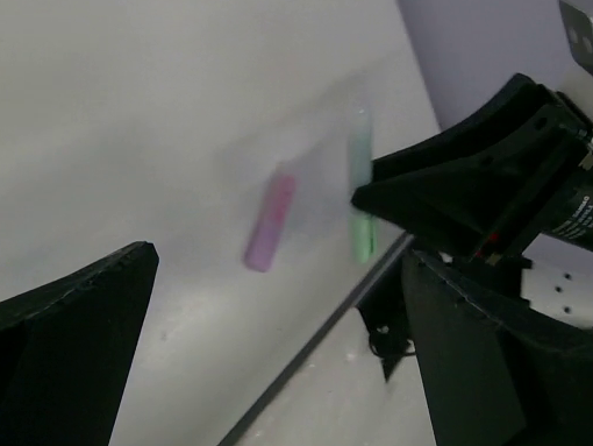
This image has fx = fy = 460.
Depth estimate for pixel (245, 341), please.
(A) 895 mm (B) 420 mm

B

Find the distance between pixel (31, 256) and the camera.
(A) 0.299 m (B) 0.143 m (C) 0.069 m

A

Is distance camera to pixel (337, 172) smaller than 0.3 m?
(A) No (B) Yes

A

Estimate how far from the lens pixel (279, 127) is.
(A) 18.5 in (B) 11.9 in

A

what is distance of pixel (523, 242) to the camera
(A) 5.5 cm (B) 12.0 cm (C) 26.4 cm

C

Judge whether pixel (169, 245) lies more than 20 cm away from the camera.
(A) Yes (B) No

A

